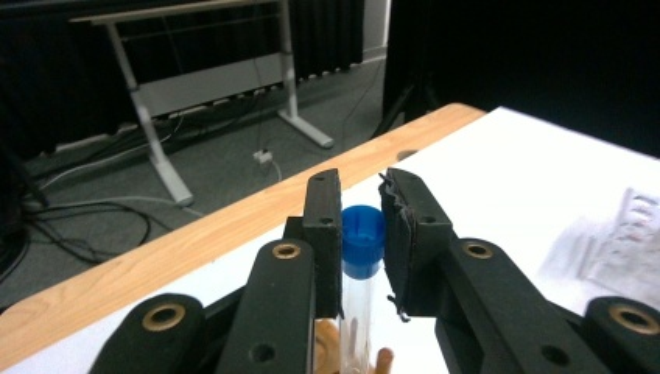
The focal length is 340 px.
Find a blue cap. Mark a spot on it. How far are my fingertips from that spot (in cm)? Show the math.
Where the fingertips would meet: at (358, 210), depth ≈ 11.4 cm
Blue cap: at (363, 222), depth ≈ 9.2 cm
Forward = object depth − fingertip depth = 9.2 − 11.4 = -2.2 cm
Right of the fingertips ≈ 0.0 cm
Down from the fingertips ≈ 0.2 cm
Distance = √(forward² + right² + down²) = √((-2.2)² + 0.0² + 0.2²) = 2.2 cm
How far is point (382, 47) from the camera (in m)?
2.814
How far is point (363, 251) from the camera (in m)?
0.089
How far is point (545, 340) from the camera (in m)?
0.048
